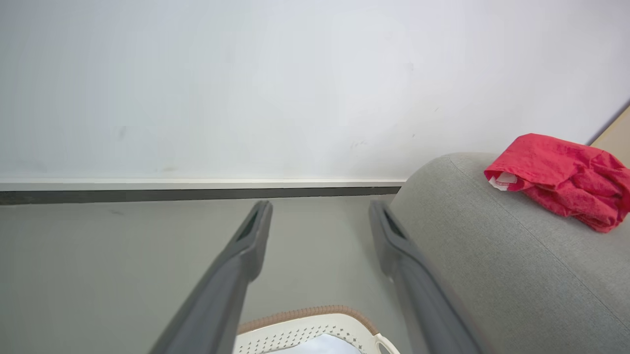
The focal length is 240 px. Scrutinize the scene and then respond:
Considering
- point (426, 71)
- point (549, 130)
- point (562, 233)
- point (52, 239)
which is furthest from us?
point (549, 130)

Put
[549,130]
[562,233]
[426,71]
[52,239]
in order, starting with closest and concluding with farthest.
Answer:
[562,233]
[52,239]
[426,71]
[549,130]

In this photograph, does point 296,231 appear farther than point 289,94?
Yes

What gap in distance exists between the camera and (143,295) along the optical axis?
0.45m

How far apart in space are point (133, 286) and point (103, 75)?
0.40 metres

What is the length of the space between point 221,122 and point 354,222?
48.1cm

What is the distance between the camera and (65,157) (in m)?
0.48

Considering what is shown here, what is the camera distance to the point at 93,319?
15.44 inches

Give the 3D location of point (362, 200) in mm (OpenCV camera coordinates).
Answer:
(166, 48, 860)

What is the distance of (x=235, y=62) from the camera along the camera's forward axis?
46.8 cm

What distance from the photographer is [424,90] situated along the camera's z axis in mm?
658

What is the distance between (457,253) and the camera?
45.6cm

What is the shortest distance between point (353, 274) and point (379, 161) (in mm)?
378

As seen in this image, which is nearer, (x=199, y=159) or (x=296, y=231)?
(x=199, y=159)

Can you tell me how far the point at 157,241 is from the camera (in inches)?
21.09

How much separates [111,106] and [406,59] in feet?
2.13

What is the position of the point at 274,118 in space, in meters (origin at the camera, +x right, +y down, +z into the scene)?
(-0.098, -0.165, 0.576)

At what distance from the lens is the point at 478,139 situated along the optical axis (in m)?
0.89

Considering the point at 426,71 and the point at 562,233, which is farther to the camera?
the point at 426,71

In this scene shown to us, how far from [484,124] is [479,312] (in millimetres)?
691

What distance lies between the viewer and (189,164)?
1.915ft

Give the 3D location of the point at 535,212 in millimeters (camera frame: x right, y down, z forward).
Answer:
(378, 43, 399)

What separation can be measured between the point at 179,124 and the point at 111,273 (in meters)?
0.33
